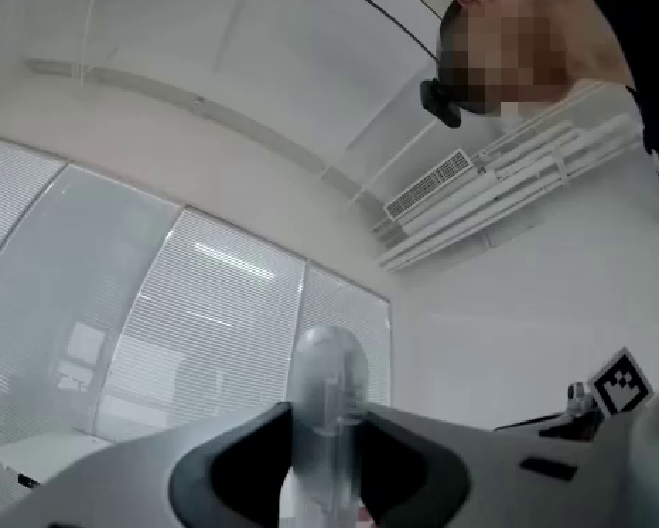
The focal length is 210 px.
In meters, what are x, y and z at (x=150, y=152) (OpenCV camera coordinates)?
(-1.204, -0.833, 1.153)

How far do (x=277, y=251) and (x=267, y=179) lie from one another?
0.667 metres

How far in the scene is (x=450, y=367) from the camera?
153.3cm

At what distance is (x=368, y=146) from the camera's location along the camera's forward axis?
1769 mm

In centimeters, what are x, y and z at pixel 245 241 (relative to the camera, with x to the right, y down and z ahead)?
(-56.7, -16.5, 139.7)

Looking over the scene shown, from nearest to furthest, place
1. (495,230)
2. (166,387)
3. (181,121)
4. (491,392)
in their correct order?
(166,387)
(491,392)
(181,121)
(495,230)

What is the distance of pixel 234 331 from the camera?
1110 millimetres

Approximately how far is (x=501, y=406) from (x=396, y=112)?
2290 mm

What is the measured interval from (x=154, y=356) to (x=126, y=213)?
0.841 m

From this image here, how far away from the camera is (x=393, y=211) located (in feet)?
6.137

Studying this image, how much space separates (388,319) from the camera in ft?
6.525

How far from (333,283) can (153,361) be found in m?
1.341

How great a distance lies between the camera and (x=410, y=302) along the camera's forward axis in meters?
2.191

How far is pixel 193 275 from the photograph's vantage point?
3.560 feet

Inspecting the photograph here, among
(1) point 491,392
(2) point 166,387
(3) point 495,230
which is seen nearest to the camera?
(2) point 166,387

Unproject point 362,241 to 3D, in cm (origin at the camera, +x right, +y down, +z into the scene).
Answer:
(34.0, -23.5, 220.2)

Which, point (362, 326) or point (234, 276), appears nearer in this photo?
point (234, 276)

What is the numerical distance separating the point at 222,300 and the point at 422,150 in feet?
6.362

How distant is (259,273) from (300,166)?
125.1 cm

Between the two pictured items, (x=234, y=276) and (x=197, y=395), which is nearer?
(x=197, y=395)

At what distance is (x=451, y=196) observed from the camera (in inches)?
62.66

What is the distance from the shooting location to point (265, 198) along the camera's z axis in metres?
1.626

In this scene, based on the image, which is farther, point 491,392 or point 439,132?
point 439,132
